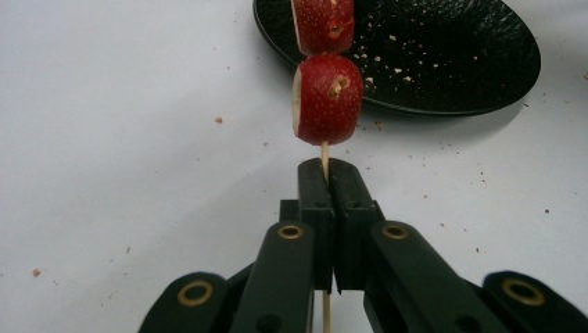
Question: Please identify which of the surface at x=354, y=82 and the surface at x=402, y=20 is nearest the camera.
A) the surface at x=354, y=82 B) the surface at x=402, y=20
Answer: A

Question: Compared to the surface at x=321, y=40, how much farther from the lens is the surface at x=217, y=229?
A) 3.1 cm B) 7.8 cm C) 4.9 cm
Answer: C

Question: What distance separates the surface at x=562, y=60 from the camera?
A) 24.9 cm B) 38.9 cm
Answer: A

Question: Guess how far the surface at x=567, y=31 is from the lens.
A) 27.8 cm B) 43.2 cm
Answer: A

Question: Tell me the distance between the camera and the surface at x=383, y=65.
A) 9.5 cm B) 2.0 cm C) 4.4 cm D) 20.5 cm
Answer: D

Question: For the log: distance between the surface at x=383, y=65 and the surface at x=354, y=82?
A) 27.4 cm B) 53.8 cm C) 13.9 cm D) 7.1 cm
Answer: C

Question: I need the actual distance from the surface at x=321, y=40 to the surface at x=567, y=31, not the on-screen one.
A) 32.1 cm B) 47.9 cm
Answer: A

